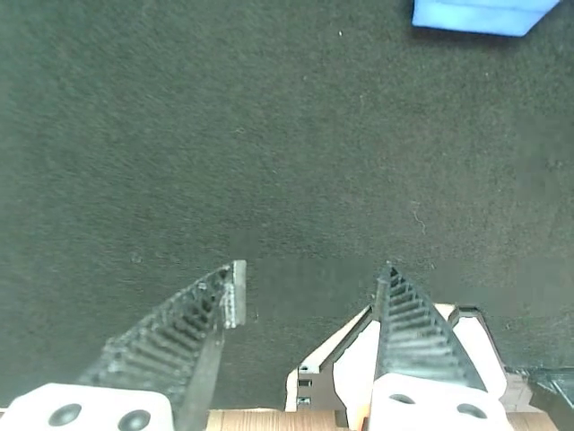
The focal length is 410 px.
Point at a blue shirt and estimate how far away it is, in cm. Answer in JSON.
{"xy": [479, 15], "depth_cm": 19.1}
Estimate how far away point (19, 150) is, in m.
0.23
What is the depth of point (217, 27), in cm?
20.0
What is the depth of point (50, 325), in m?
0.27
